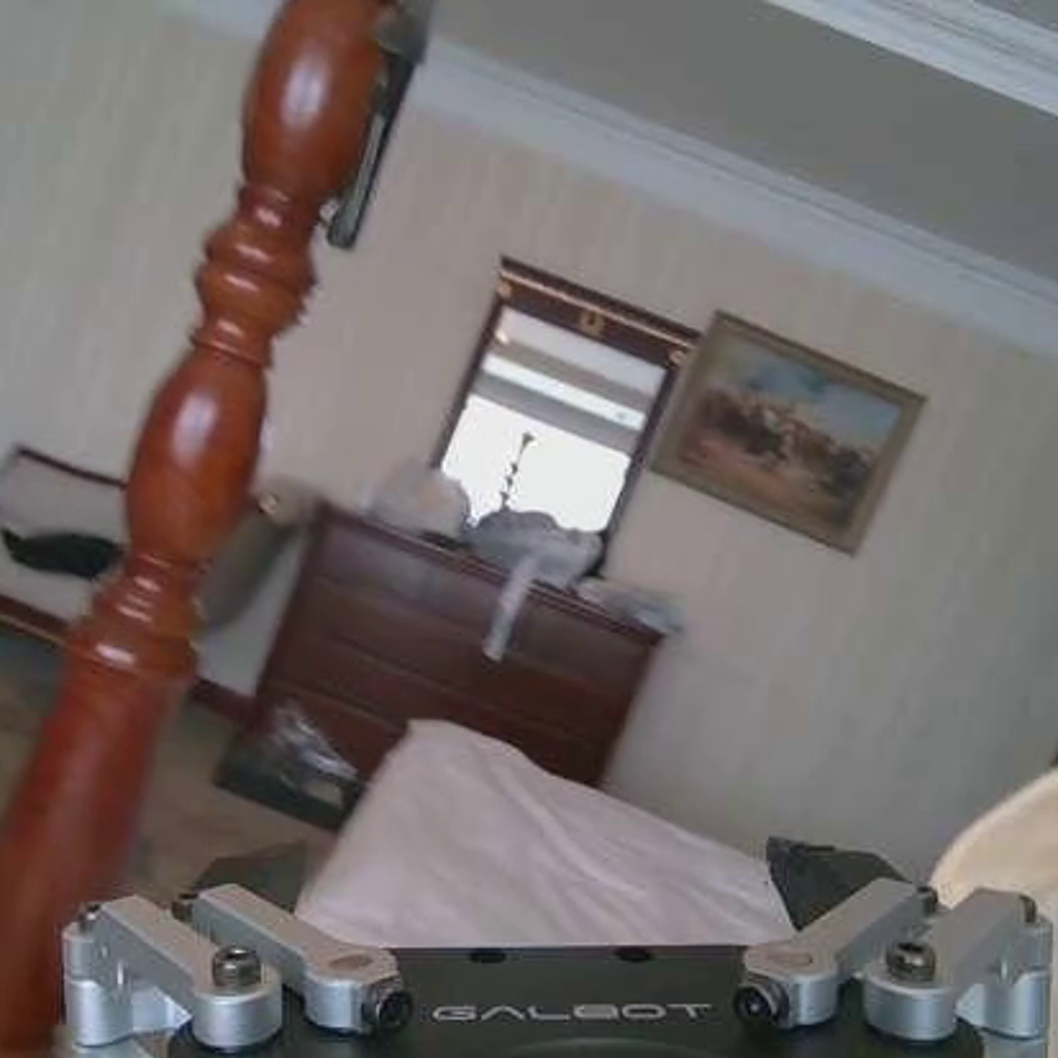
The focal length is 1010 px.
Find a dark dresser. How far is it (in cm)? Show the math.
Pixel: (375, 651)
Edges: (285, 619), (619, 734)
Span in the image = √((619 - 285)² + (734 - 619)²) = 353 px
True span ≈ 112.9 cm
Distance = focal length × true span / span in the image = 1010 × 112.9 / 353 = 323.0 cm
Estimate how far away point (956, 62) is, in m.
2.559
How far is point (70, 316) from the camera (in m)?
3.672
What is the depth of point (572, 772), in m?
3.246
